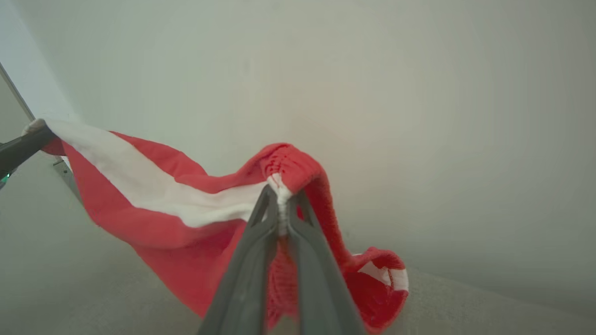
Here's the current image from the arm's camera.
In camera coordinates, point (533,184) has a depth of 29.3 cm.
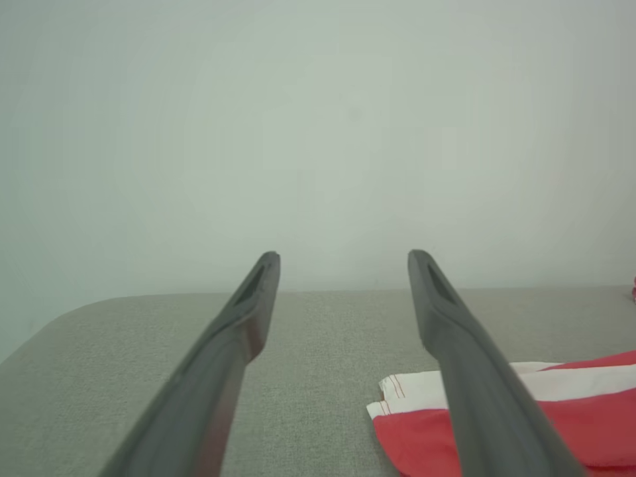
In camera coordinates, point (35,22) has a depth of 46.9 cm.
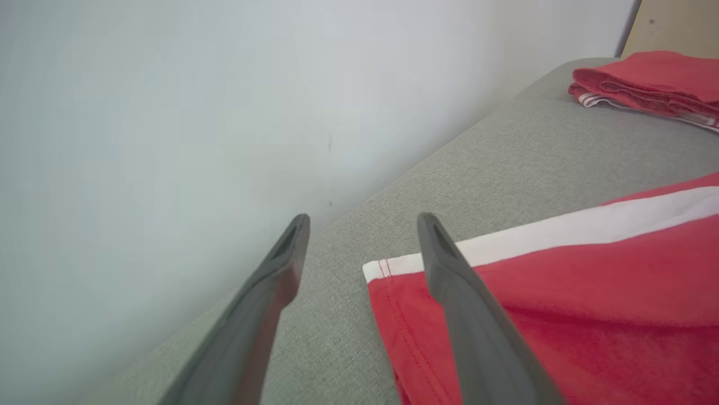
In camera coordinates, point (253,229) has a depth of 35.8 cm.
